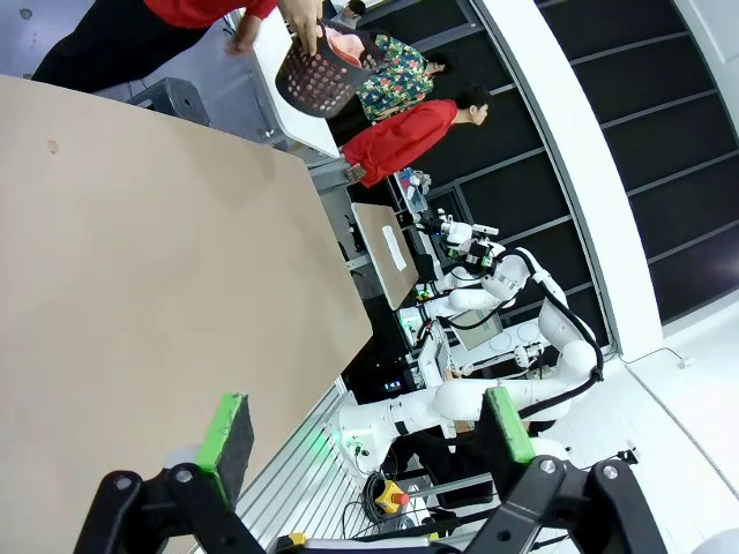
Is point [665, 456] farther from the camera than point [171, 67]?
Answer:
Yes
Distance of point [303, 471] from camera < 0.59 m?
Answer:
No
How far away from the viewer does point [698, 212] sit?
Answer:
Approx. 3.86 m
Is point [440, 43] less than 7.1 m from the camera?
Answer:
Yes
